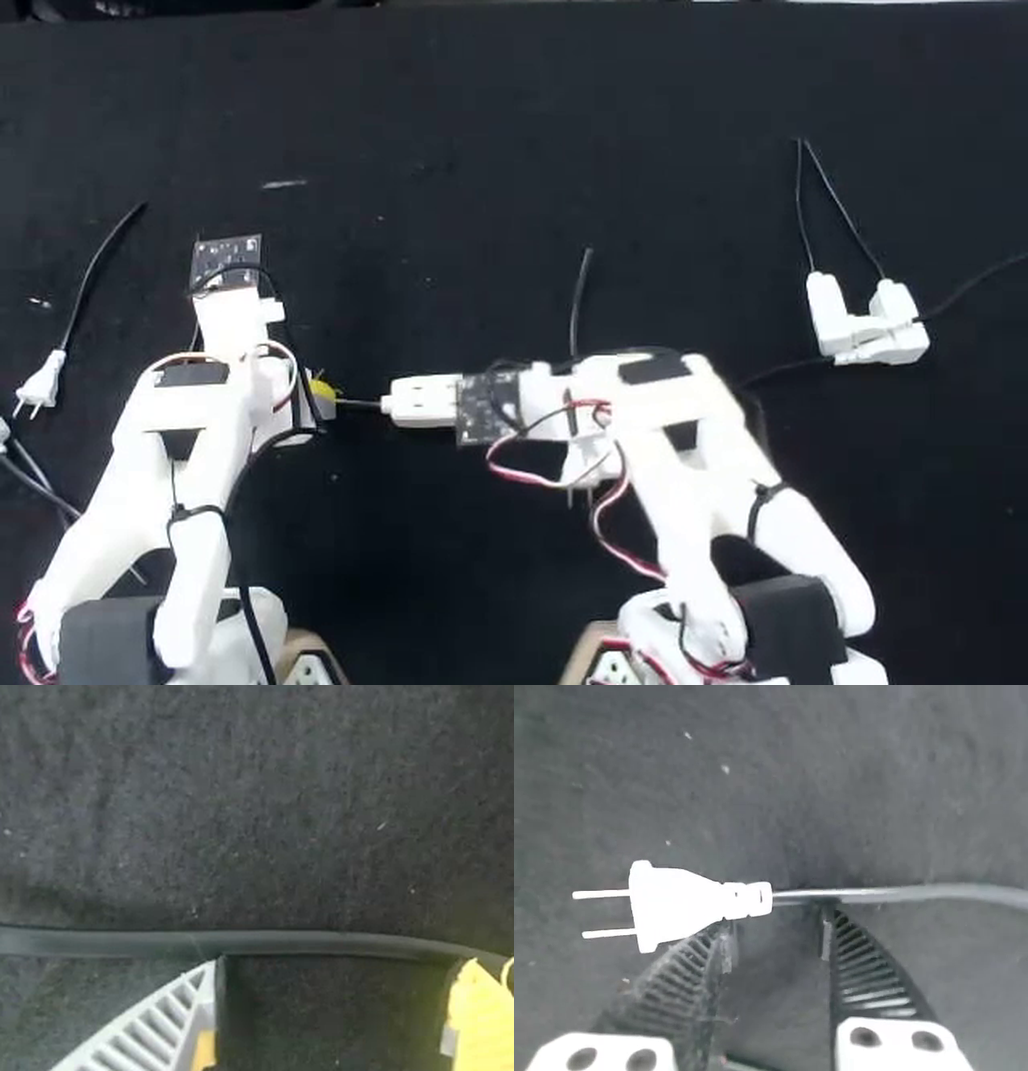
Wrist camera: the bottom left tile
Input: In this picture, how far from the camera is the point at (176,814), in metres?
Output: 0.116 m, roughly.
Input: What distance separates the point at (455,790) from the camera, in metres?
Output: That's 0.116 m.
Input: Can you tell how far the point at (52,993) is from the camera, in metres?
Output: Somewhere near 0.122 m.
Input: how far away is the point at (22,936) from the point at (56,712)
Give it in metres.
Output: Around 0.039 m, point to point.
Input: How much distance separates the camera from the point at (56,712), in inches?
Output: It's roughly 4.4 in from the lens.
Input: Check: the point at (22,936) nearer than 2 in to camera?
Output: nope
